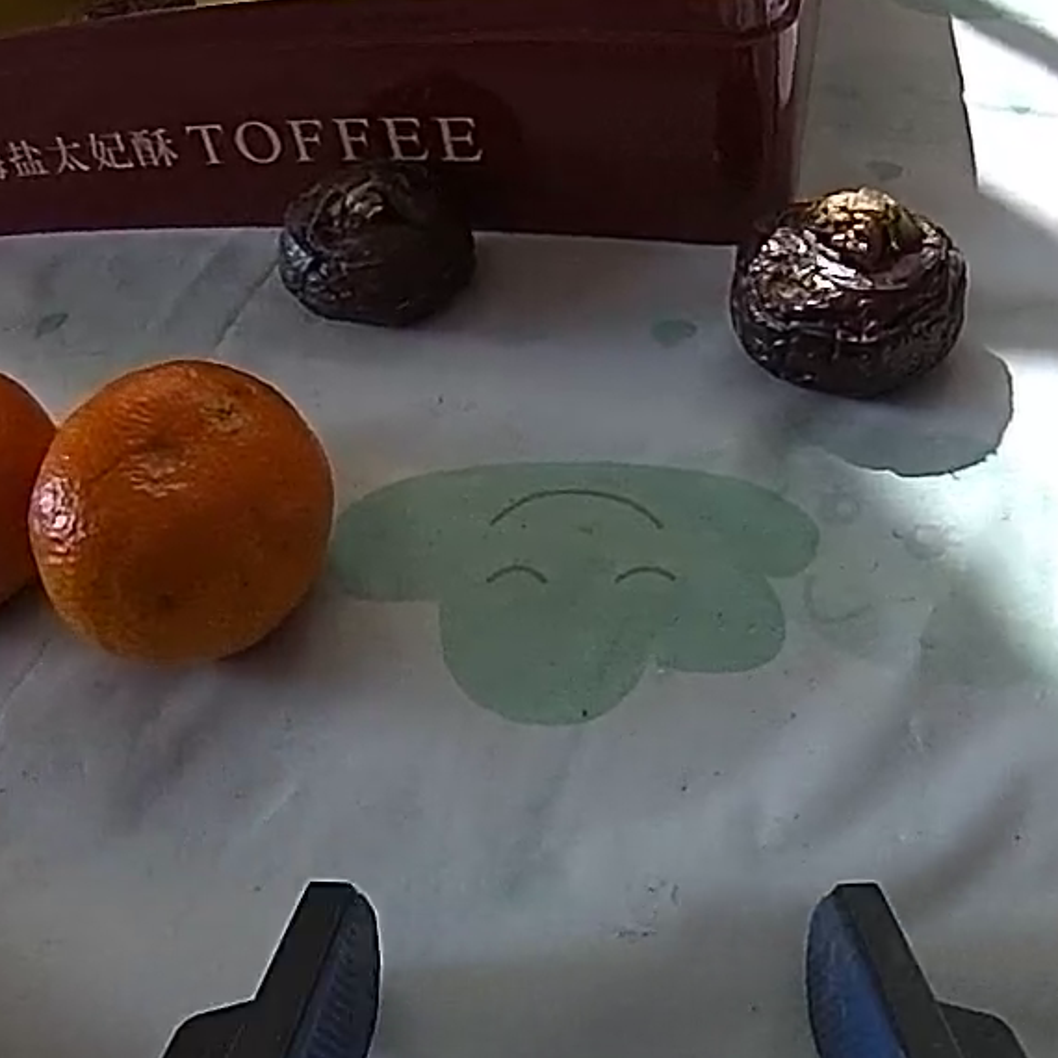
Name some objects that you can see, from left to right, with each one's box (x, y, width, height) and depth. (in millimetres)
1. dark brown dried fruit: [278, 163, 197, 164], 183 mm
2. dark brown dried fruit: [729, 189, 238, 210], 163 mm

